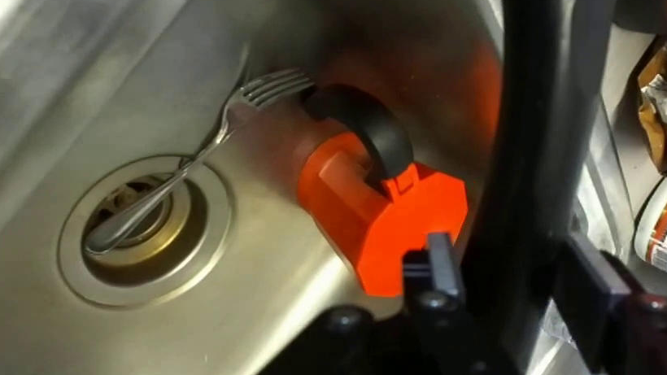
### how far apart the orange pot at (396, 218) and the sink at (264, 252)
around 12.9 cm

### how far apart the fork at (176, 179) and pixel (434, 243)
around 27.4 cm

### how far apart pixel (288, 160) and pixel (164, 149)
around 9.6 cm

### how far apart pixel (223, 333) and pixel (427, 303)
around 39.4 cm

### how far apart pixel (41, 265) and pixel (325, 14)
around 22.5 cm

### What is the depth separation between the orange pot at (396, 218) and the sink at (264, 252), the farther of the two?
around 8.0 cm

